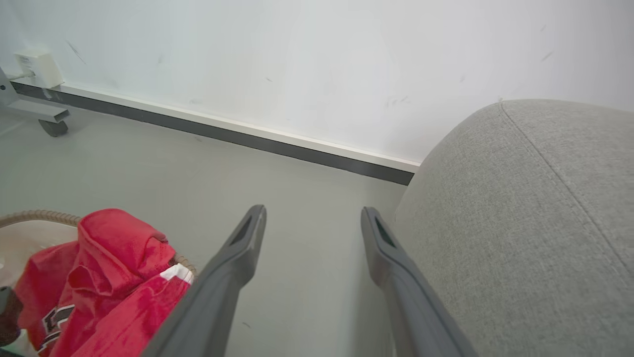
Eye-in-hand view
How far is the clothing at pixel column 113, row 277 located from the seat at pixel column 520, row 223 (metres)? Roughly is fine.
About 0.35 m

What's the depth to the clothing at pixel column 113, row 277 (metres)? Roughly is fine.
About 0.23 m

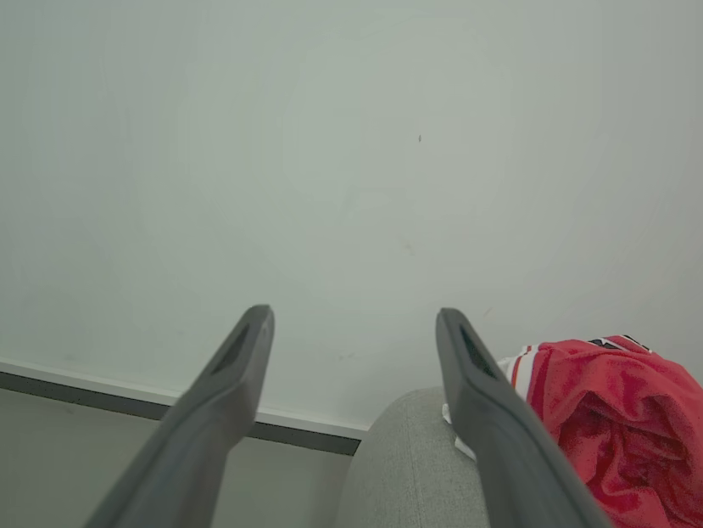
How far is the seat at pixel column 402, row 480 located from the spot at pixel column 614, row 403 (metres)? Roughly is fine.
About 0.19 m

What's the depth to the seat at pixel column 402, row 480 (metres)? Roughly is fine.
About 0.36 m

